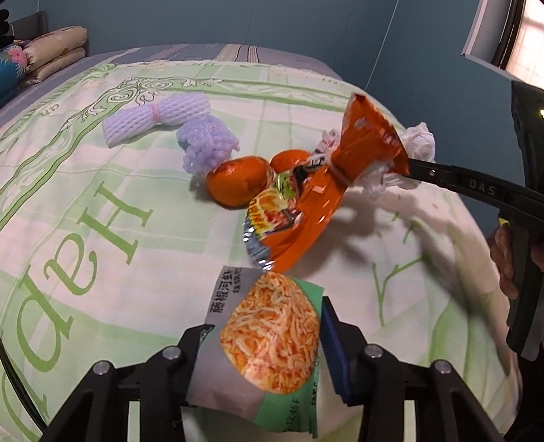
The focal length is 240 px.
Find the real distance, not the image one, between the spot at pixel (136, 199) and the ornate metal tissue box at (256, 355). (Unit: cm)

no ornate metal tissue box in this image

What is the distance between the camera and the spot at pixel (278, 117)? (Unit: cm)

35.9 cm

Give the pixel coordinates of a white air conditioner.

not in frame

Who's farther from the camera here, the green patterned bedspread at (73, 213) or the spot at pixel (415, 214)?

the spot at pixel (415, 214)

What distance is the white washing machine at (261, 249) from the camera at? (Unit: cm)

can't see any white washing machine

